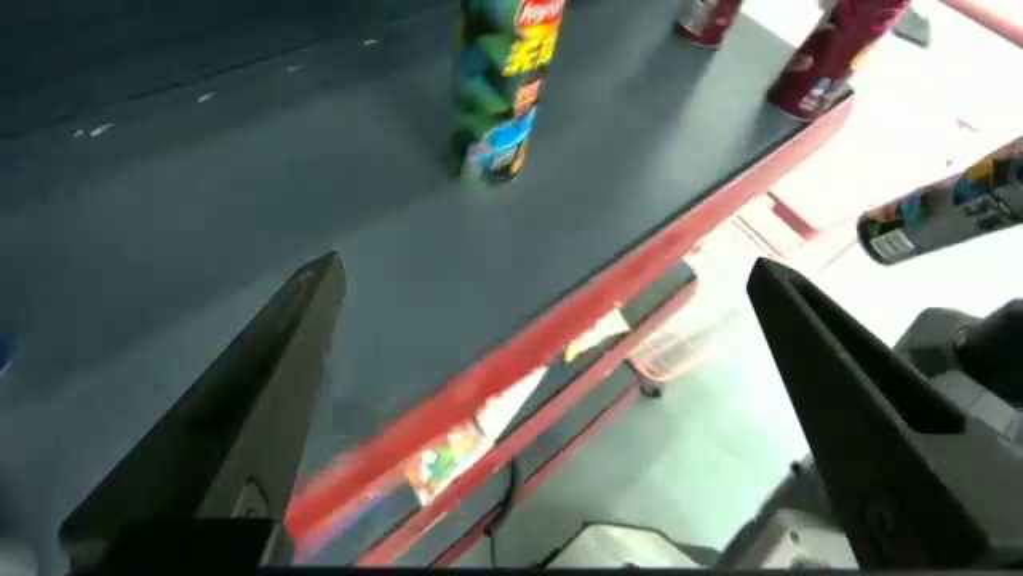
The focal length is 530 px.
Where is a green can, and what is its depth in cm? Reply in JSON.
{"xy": [504, 88], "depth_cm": 37.5}
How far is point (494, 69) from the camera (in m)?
0.365
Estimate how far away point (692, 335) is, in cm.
146.2
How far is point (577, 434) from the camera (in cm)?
123.3
